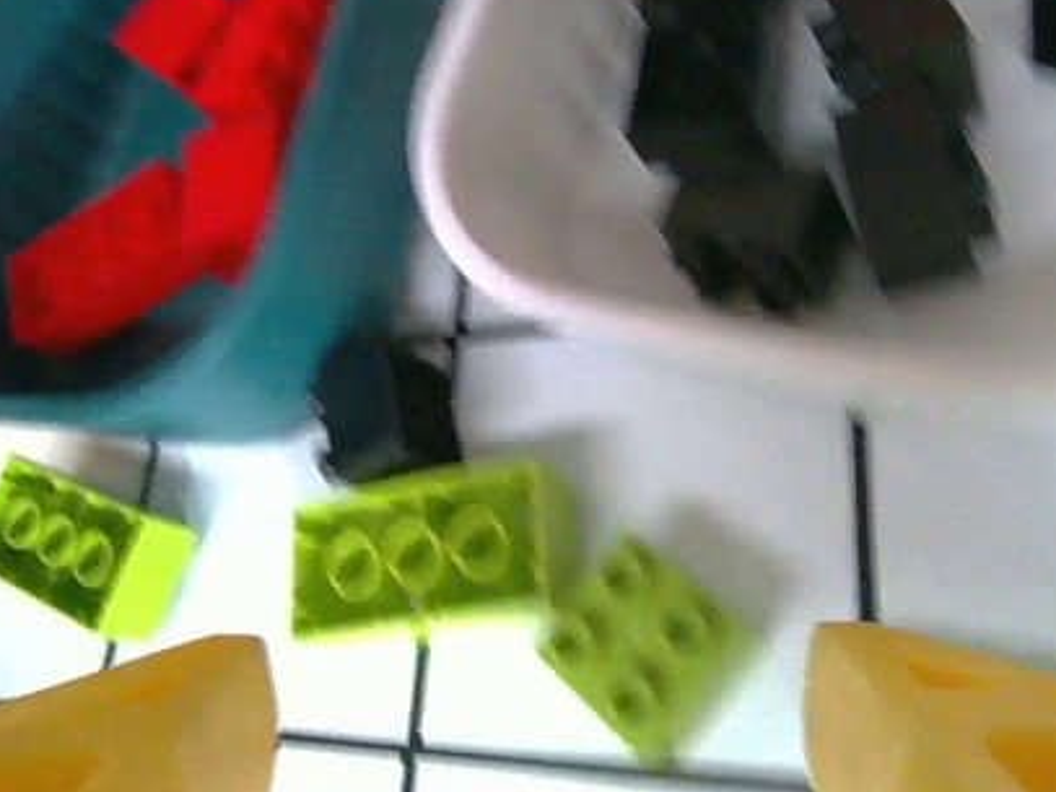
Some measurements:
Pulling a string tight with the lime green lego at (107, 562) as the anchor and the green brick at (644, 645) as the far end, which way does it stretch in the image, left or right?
right
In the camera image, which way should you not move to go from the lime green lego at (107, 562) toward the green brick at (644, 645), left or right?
left
